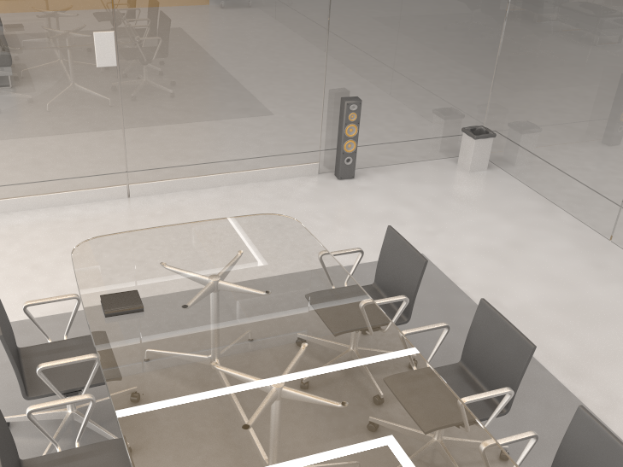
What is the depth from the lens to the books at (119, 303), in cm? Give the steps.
Opposite edges: (101, 306), (141, 300)
Real span across the line of sight ≈ 19.2 cm
Span in the image = √((141 − 101)² + (306 − 300)²) = 40 px
Focal length ≈ 760 px
Distance = focal length × real span ÷ span in the image = 760 × 19.2 ÷ 40 = 364.8 cm
